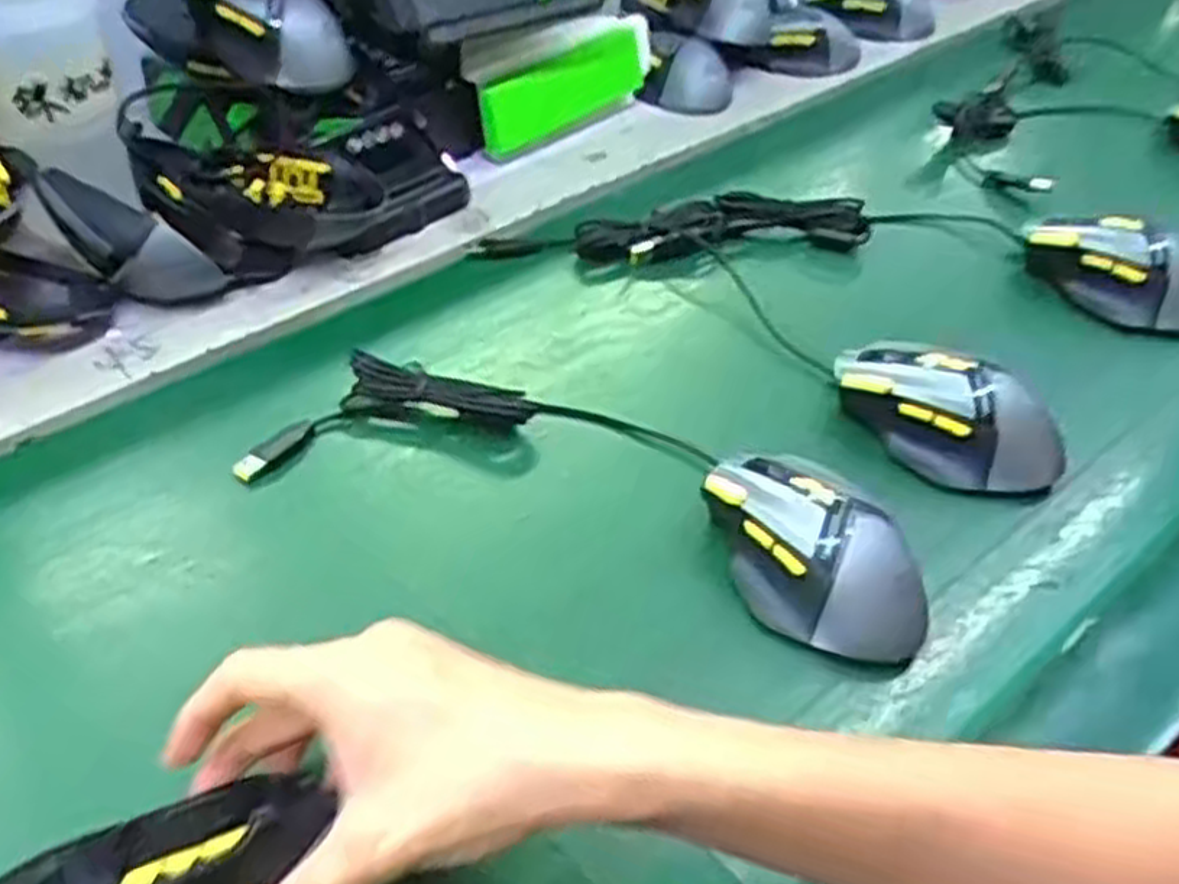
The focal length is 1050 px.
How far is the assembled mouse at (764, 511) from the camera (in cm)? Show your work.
Edge pixels: (249, 449), (923, 646)
True size ≈ 33.9 cm
Size in the image = √((923 - 249)² + (646 - 449)²) = 702 px
Depth = focal length × true size / size in the image = 1050 × 33.9 / 702 = 50.7 cm
